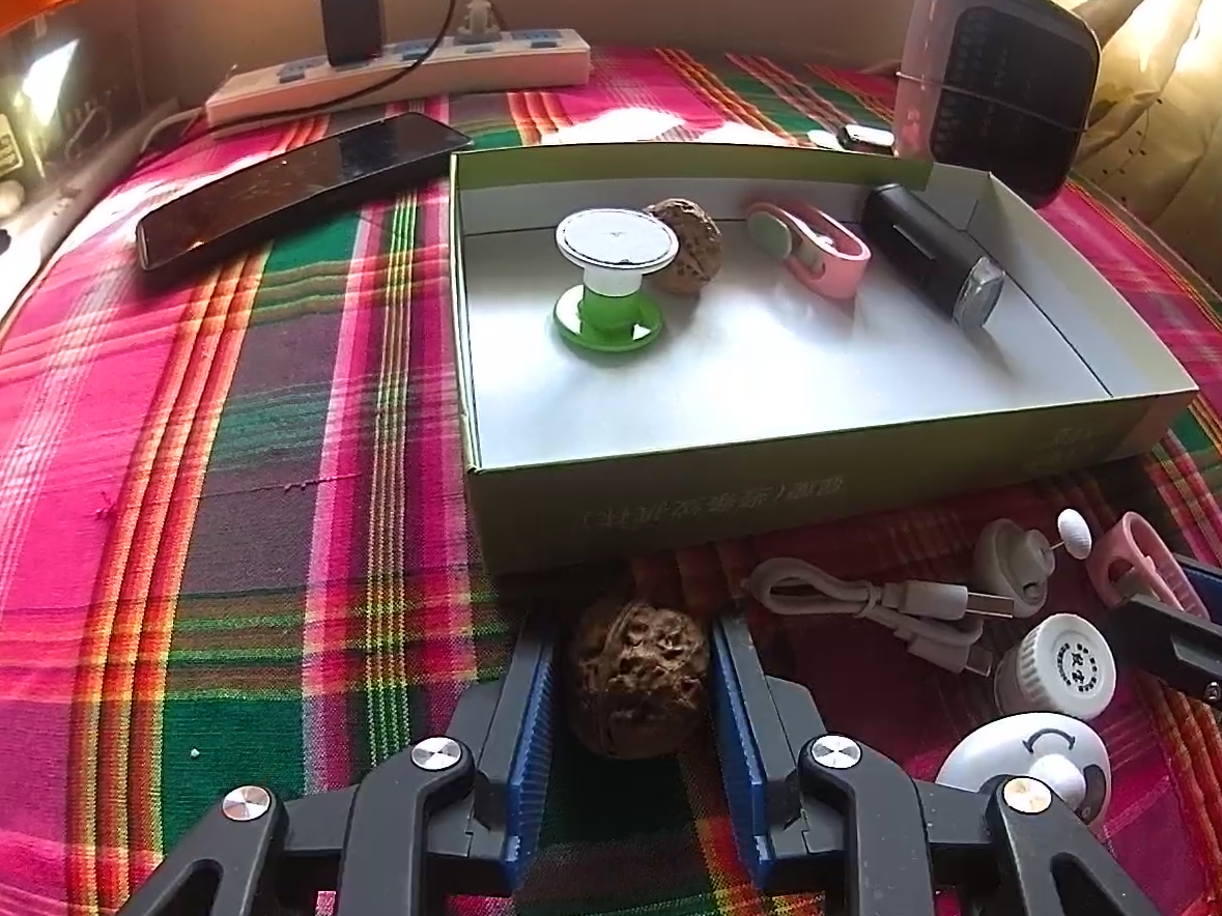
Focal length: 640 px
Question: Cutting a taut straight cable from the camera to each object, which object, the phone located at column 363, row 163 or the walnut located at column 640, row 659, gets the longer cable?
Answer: the phone

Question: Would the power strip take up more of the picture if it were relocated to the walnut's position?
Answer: yes

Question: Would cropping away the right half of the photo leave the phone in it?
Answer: yes

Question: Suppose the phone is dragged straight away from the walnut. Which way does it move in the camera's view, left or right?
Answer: left

